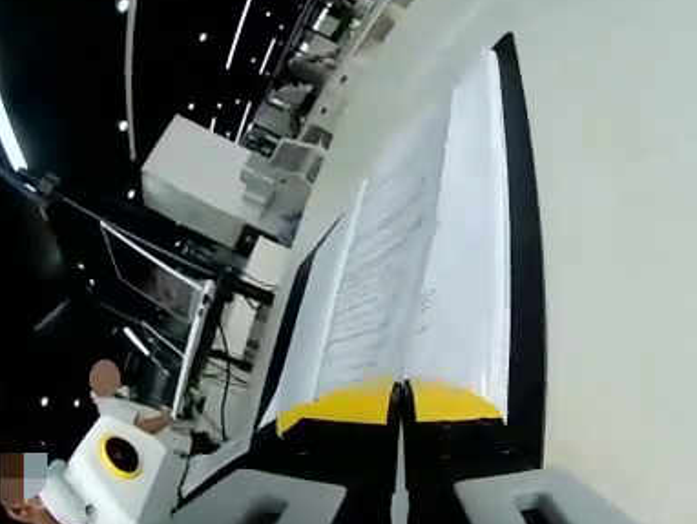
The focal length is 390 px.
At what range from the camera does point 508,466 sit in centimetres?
6.8

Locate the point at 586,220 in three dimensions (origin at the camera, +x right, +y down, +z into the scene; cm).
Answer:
(8.3, -1.3, 11.6)

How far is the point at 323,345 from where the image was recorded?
315 mm

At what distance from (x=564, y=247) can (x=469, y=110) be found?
0.148m

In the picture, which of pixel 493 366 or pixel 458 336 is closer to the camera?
pixel 493 366

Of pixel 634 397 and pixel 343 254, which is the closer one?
pixel 634 397

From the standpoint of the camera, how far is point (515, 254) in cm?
14.6

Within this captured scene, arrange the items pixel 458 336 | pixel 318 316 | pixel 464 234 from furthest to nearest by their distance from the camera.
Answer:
pixel 318 316 → pixel 464 234 → pixel 458 336

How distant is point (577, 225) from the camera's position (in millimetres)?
120

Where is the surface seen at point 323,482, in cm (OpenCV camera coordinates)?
(-0.6, 4.3, 6.7)

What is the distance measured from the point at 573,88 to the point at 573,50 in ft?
0.100

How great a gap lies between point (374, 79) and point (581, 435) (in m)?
0.820

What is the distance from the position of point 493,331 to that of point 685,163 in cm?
9.0

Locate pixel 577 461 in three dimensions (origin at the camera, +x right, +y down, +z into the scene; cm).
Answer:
(6.2, 5.9, 8.5)

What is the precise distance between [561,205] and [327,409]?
112 millimetres

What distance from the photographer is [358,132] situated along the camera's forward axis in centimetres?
66.3

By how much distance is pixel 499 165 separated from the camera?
0.175 meters

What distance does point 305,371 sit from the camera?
1.110 feet

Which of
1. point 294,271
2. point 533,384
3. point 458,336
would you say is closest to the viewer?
point 533,384

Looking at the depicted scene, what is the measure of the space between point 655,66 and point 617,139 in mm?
36

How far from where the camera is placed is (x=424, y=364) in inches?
6.71

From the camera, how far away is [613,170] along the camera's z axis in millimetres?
109

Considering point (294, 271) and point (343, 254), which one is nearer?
point (343, 254)
